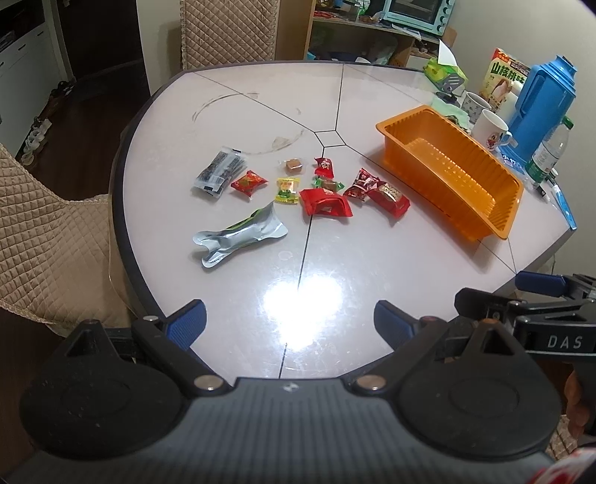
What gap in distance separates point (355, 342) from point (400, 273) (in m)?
0.116

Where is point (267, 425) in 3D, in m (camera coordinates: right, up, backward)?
(-0.005, -0.038, -0.046)

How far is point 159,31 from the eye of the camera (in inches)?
40.05

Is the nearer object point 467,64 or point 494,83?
point 494,83

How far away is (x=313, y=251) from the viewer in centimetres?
35.3

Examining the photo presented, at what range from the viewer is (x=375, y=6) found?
1.016m

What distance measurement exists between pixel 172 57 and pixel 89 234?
3.558 ft

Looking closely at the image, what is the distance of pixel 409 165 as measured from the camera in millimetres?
413

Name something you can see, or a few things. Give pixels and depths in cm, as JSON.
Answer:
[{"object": "silver pouch", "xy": [238, 236], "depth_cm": 32.5}]

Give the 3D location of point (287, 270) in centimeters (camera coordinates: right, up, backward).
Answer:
(-0.4, -4.3, -33.4)

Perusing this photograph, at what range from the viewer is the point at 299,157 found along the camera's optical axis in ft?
1.459

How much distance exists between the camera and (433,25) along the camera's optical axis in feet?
3.503

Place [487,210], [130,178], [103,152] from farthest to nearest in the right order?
[103,152] → [487,210] → [130,178]

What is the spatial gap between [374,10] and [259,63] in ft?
3.097

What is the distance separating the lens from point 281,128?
1.587 ft

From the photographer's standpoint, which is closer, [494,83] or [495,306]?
[495,306]

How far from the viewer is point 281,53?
1280 millimetres

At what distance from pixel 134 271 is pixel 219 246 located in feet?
0.385
